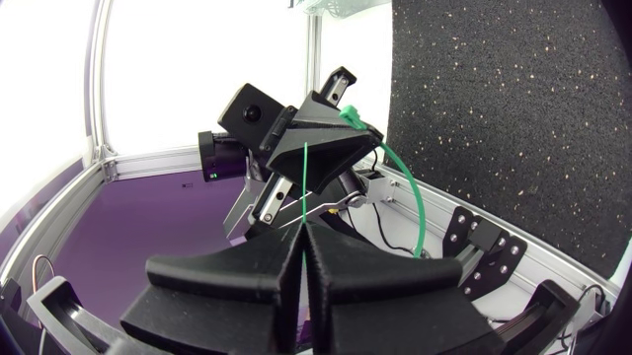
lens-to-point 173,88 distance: 0.581 m
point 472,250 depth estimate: 0.241 m
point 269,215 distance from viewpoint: 0.175 m
